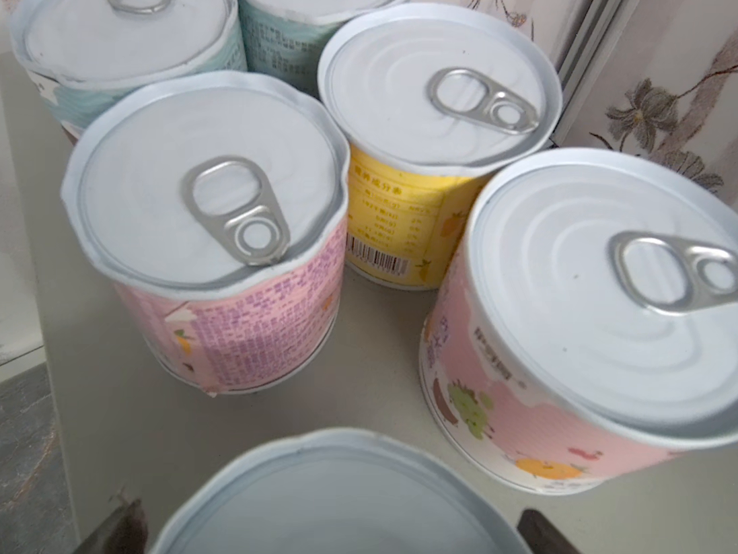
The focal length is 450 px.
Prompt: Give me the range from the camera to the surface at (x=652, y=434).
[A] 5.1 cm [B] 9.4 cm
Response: [B] 9.4 cm

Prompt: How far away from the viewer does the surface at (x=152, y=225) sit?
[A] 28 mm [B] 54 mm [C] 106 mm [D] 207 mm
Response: [C] 106 mm

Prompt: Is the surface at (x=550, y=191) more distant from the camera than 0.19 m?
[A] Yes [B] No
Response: [B] No

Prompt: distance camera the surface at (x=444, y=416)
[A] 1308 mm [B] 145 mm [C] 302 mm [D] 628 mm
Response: [B] 145 mm

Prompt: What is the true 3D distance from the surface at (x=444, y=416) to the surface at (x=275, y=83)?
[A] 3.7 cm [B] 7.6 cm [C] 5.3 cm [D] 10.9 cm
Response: [D] 10.9 cm

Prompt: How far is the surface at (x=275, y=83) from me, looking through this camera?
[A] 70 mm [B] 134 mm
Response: [B] 134 mm

